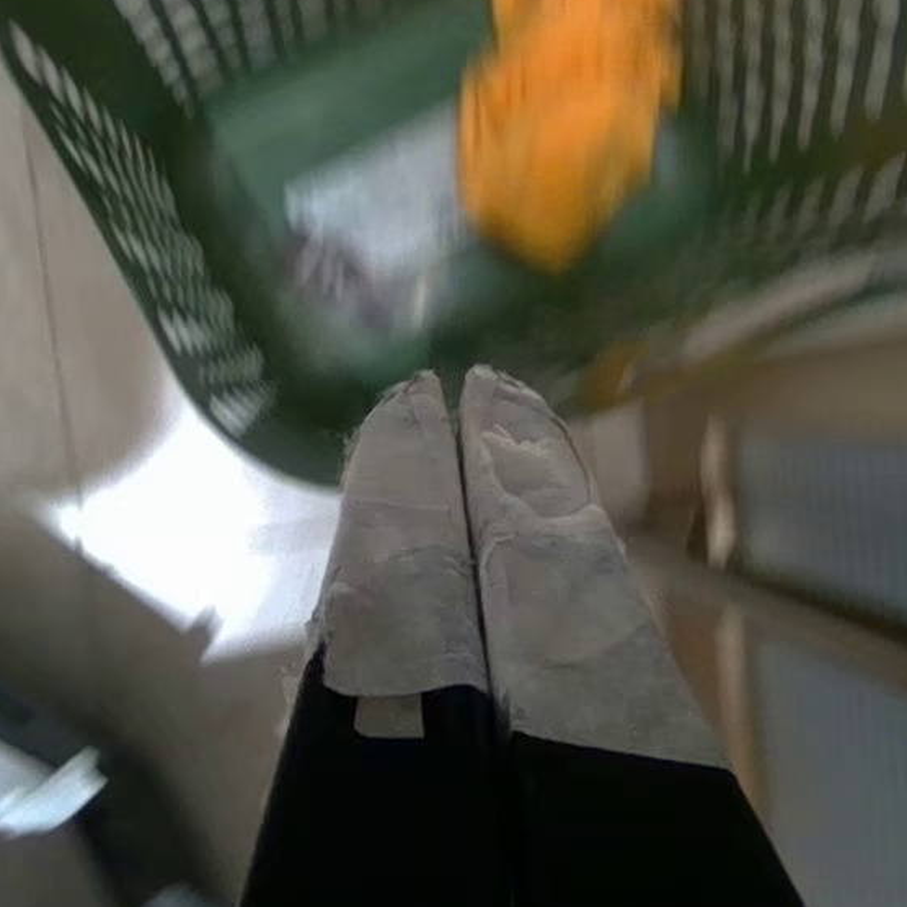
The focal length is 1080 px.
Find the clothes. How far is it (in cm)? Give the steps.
Pixel: (575, 70)
Edges: (482, 49), (675, 99)
Size in the image = √((675 − 482)² + (99 − 49)²) = 199 px
Real size ≈ 12.0 cm
Depth = focal length × real size ÷ size in the image = 1080 × 12.0 ÷ 199 = 65.1 cm
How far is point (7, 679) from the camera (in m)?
0.688
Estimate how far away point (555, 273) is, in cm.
68.4
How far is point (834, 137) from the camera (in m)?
0.566
